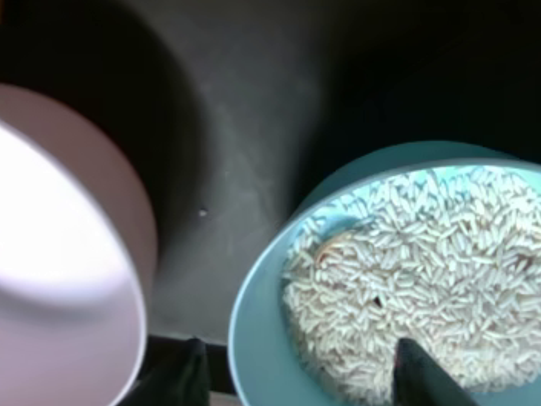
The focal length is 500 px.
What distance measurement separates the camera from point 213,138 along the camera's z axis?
6.50 inches

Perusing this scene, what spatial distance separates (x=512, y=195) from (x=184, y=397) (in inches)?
4.72

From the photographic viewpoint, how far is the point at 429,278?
0.177m

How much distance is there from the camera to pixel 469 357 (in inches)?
7.23

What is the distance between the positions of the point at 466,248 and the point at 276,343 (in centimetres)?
7.5

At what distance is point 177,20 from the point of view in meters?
0.150

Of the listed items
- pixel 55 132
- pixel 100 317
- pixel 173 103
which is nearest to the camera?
pixel 55 132

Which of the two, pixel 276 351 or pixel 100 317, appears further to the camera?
pixel 100 317

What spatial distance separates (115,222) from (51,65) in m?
0.063

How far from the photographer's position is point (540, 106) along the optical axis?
14.8cm

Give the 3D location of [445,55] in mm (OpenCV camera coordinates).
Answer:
(52, -44, 145)

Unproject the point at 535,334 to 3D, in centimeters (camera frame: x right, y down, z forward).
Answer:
(9.7, 4.8, 17.6)

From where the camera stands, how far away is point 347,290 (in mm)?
181

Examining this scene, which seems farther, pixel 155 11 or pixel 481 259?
pixel 481 259

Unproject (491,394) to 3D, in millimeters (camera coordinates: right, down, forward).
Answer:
(83, 72, 182)

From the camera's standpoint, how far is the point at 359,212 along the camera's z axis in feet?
0.548

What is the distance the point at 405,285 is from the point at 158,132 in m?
0.102

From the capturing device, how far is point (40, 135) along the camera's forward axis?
0.129m

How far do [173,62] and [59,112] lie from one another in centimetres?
3.8

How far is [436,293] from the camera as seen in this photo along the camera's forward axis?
17.9 centimetres

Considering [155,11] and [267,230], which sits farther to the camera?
[267,230]

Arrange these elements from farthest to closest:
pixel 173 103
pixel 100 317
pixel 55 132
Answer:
pixel 100 317
pixel 173 103
pixel 55 132

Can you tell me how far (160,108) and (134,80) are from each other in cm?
1.2
